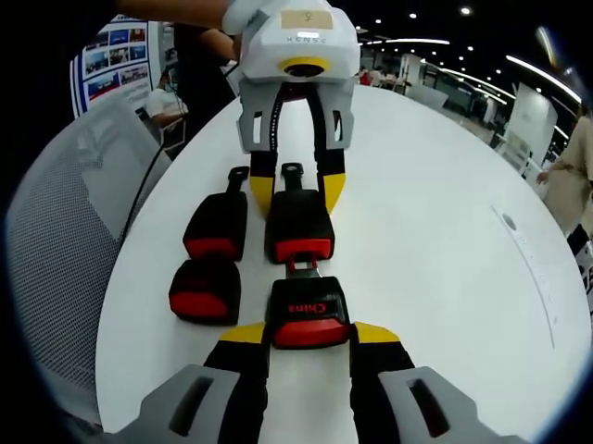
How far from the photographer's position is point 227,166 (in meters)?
0.28

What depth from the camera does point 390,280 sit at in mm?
156

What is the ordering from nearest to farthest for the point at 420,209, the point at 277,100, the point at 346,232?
the point at 277,100
the point at 346,232
the point at 420,209

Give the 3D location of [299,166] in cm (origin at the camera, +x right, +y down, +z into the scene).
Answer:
(-0.4, -8.2, 25.4)

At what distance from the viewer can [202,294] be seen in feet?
0.38

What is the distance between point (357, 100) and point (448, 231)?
70.6cm

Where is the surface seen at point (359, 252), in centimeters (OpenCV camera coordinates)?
(5.3, 2.2, 17.7)

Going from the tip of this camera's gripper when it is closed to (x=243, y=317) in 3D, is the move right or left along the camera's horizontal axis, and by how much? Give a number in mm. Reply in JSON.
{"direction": "left", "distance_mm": 50}

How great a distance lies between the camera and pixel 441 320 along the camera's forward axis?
126mm

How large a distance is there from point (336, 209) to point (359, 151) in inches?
6.46

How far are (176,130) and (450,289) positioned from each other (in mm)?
1935

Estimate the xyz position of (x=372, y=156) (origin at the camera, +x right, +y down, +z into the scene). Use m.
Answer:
(0.119, -0.122, 0.304)

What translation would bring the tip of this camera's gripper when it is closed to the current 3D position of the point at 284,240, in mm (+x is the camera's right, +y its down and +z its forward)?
(-18, -52, 26)

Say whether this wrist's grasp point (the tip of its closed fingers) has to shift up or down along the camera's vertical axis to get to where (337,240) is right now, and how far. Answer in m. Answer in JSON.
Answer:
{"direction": "up", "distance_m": 0.051}

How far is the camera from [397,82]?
347.1 centimetres

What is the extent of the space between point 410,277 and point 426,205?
11.9 centimetres

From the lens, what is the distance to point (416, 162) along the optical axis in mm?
305

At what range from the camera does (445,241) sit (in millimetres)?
182

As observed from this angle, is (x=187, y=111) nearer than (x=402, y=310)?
No

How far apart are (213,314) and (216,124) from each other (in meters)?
0.51

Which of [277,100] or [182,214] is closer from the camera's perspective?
[277,100]

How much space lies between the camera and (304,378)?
105mm

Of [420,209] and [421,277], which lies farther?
[420,209]

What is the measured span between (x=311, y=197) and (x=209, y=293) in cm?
12.3

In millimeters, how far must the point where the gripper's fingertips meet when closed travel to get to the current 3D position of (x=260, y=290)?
47

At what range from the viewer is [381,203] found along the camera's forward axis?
8.80 inches

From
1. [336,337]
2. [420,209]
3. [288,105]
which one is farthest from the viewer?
[288,105]
